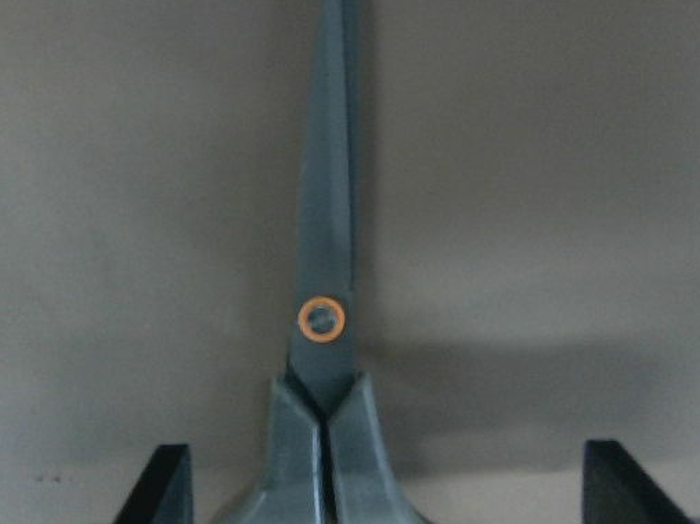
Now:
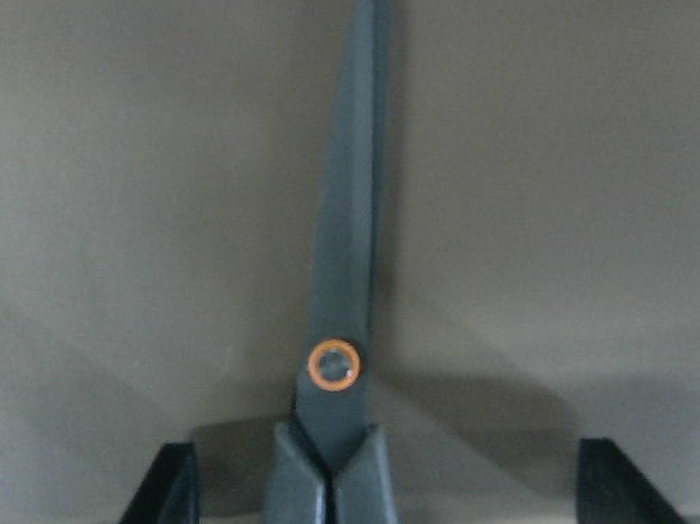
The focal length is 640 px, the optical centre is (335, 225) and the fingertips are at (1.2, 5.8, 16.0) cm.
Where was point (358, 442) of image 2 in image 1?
[348, 387]
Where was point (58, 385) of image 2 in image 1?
[78, 348]
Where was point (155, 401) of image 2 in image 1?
[163, 358]
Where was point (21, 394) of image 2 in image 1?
[45, 358]
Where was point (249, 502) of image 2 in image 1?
[250, 448]
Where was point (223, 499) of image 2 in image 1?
[225, 444]
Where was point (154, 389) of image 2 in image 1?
[162, 347]
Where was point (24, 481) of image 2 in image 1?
[53, 436]
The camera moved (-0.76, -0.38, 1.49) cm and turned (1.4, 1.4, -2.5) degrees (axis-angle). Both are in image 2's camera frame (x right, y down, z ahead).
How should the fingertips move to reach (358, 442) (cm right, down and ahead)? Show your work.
In image 1: (348, 387)
Lens distortion: small
With the camera's turn undone = (348, 387) rotated by (-1.4, -1.4, 2.5) degrees = (325, 404)
Disparity in y = 404 - 442 = -38 px
Pixels from centre = 404 - 225 = 179 px
Depth = (focal length × move down - pixels from centre × move ahead) / disparity = (640 × (-0.38) - 179 × 1.49) / (-38) = (-243.2 - 266.71) / (-38) = -509.91 / (-38) = 13.4 cm
Right of the camera = (x - centre x) × depth / focal length = (358 - 335) × 13.4 / 640 = 0.5 cm
Down from the camera = (y - centre y) × depth / focal length = (442 - 225) × 13.4 / 640 = 4.5 cm
Offset = (right, down, depth) - fingertips = (0.5, 4.5, 13.4) - (1.2, 5.8, 16.0) = (-0.7, -1.3, -2.6) cm
Between the fingers? maybe
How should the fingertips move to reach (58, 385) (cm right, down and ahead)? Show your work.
In image 1: (78, 348)
Lens distortion: small
With the camera's turn undone = (78, 348) rotated by (-1.4, -1.4, 2.5) degrees = (53, 354)
Disparity in y = 354 - 385 = -31 px
Pixels from centre = 354 - 225 = 129 px
Depth = (focal length × move down - pixels from centre × move ahead) / disparity = (640 × (-0.38) - 129 × 1.49) / (-31) = (-243.2 - 192.21) / (-31) = -435.41 / (-31) = 14.0 cm
Right of the camera = (x - centre x) × depth / focal length = (58 - 335) × 14.0 / 640 = -6.1 cm
Down from the camera = (y - centre y) × depth / focal length = (385 - 225) × 14.0 / 640 = 3.5 cm
Offset = (right, down, depth) - fingertips = (-6.1, 3.5, 14.0) - (1.2, 5.8, 16.0) = (-7.3, -2.3, -2.0) cm
Between the fingers? no
